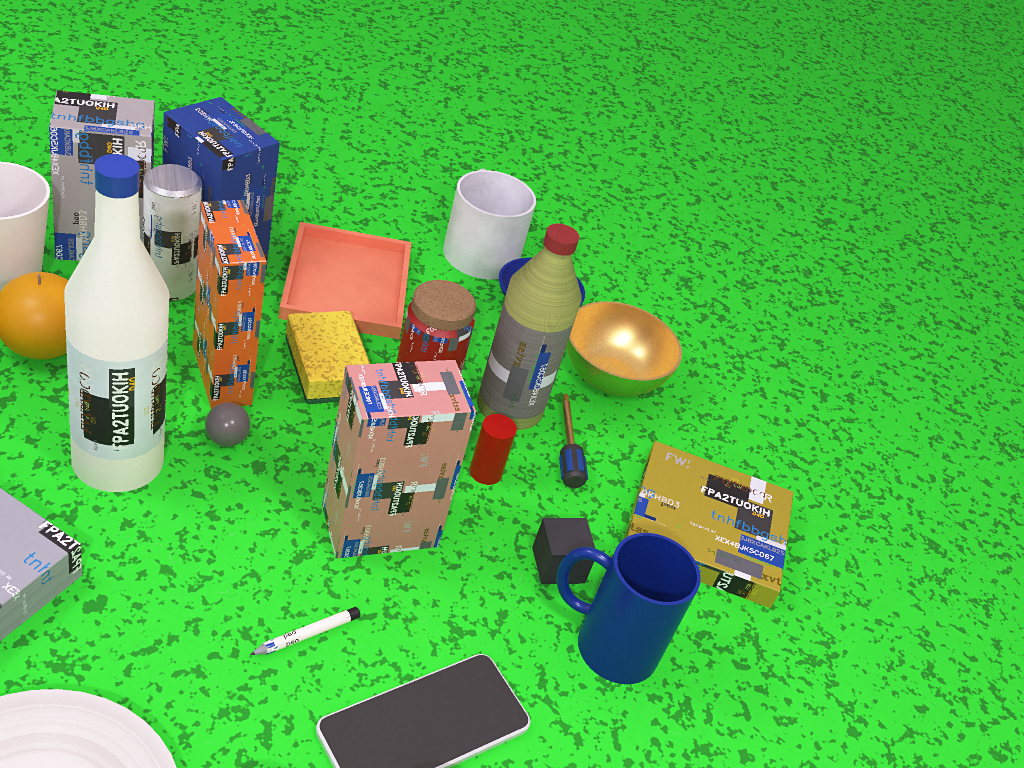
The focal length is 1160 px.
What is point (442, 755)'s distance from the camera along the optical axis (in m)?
0.863

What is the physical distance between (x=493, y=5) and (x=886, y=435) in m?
0.982

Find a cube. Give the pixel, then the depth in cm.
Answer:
[558,545], 99.5 cm

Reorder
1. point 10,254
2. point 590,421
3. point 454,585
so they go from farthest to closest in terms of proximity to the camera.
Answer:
point 590,421 > point 10,254 > point 454,585

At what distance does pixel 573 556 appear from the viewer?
3.070ft

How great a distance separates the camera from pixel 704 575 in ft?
3.438

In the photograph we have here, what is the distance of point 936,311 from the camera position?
147.9 centimetres

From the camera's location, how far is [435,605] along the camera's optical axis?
0.971m

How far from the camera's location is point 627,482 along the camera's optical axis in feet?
3.703

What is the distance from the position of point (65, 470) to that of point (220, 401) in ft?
0.495

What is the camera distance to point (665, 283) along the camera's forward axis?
1391 millimetres

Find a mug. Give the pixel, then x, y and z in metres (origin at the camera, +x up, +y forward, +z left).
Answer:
[626, 617], at (-0.181, 0.903, -0.089)

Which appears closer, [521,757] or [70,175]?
[521,757]

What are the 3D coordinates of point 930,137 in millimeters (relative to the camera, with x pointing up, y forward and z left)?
(393, 1854, -667)

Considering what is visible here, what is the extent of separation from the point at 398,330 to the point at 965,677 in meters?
0.633

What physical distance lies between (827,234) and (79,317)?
3.382 ft

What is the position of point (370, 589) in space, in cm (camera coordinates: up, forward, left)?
(-17.1, 96.8, 11.8)

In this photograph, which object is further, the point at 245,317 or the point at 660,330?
the point at 660,330

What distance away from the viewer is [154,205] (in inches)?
43.03
